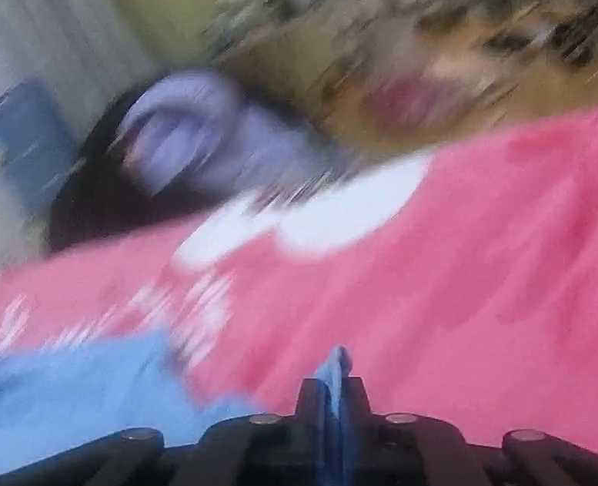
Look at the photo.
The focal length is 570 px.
In camera coordinates, the spot at pixel (479, 391) has a depth of 0.22 m.
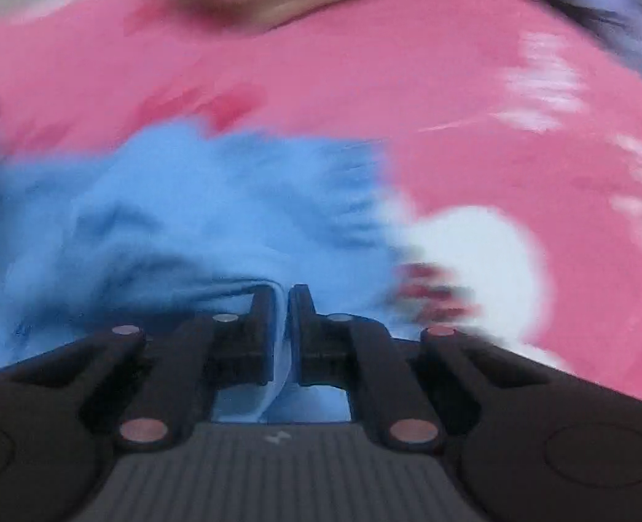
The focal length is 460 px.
In camera coordinates, the spot at pixel (322, 109) has a depth of 0.33 m.
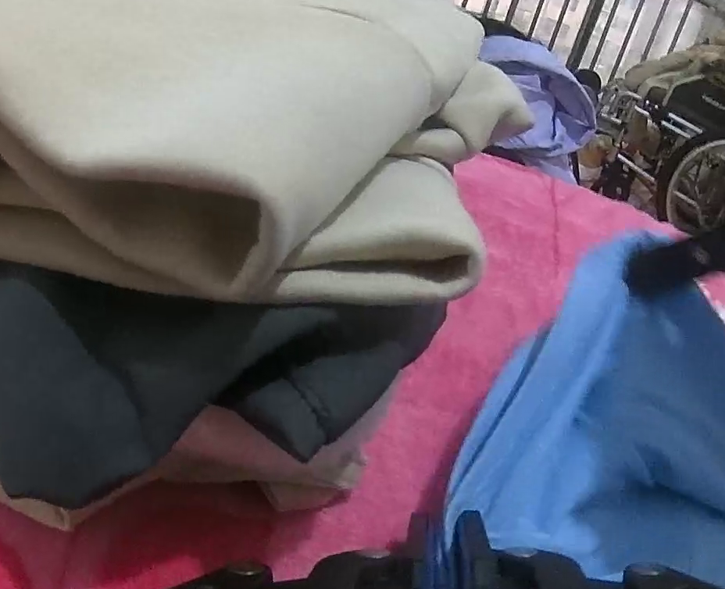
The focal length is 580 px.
In camera coordinates, the spot at pixel (674, 65) has a depth of 1.63 m.
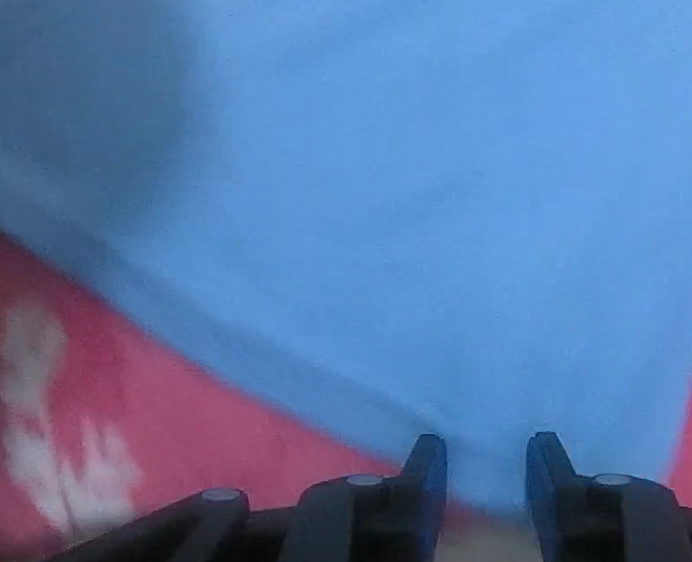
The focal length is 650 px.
In camera coordinates, the spot at pixel (231, 40) has a depth of 0.18 m.
